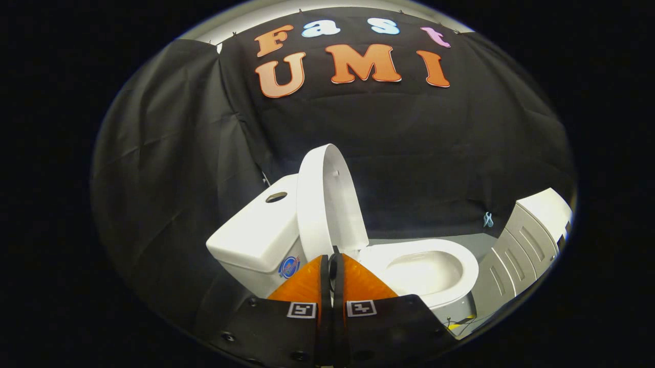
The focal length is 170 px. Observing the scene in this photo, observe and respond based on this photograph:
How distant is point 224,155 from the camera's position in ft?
2.81

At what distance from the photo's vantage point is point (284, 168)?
109.3cm

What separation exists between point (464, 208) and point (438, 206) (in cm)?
25.6

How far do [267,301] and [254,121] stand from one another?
3.812ft

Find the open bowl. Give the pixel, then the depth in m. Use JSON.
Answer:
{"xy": [428, 268], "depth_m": 0.488}

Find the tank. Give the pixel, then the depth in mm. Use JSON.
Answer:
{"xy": [256, 232], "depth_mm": 225}

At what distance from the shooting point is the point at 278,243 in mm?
211

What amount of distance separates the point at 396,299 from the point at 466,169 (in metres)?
1.20

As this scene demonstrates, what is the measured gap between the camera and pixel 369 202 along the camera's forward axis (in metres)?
1.11

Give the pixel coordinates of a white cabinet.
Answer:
[522,245]

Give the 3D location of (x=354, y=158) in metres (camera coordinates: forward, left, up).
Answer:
(0.970, -0.131, 0.223)

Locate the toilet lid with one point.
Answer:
[328, 197]

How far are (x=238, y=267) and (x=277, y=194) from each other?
0.690ft

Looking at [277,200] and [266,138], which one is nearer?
[277,200]

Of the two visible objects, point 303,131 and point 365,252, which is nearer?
point 365,252

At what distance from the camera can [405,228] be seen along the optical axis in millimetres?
1178

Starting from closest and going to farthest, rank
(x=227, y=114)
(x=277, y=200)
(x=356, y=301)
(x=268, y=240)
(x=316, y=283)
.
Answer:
(x=356, y=301) → (x=316, y=283) → (x=268, y=240) → (x=277, y=200) → (x=227, y=114)

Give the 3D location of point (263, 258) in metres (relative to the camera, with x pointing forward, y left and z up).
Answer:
(0.183, 0.087, -0.099)

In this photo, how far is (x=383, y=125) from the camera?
842 millimetres

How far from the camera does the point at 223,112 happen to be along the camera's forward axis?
0.81m

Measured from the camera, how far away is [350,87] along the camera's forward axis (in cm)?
75.2
